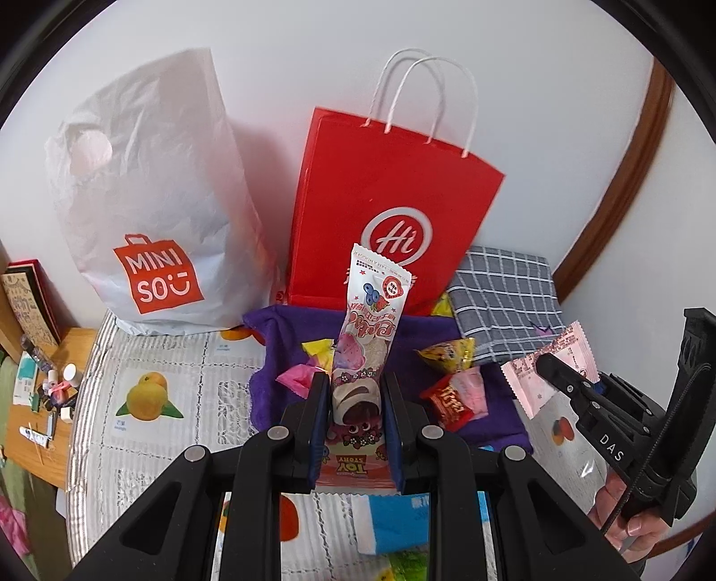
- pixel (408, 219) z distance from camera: 11 in
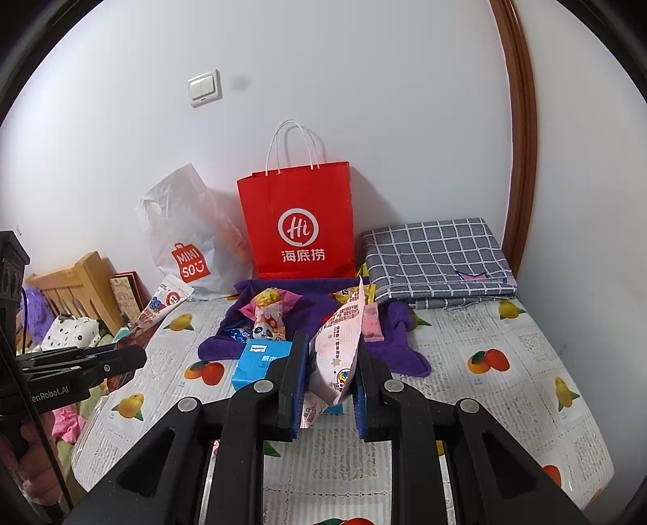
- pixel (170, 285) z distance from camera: 7 in
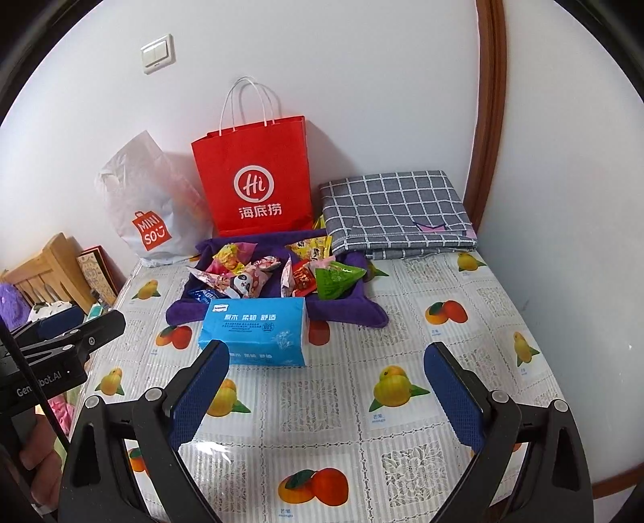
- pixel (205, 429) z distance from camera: 10 in
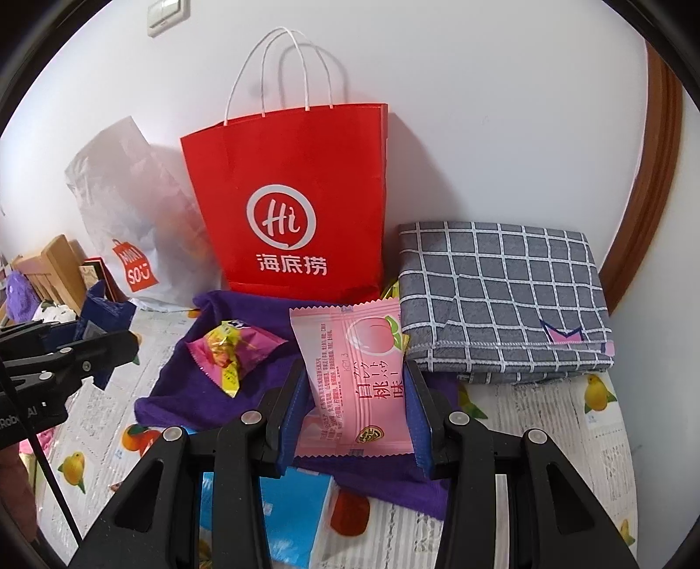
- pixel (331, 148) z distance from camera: 9 in
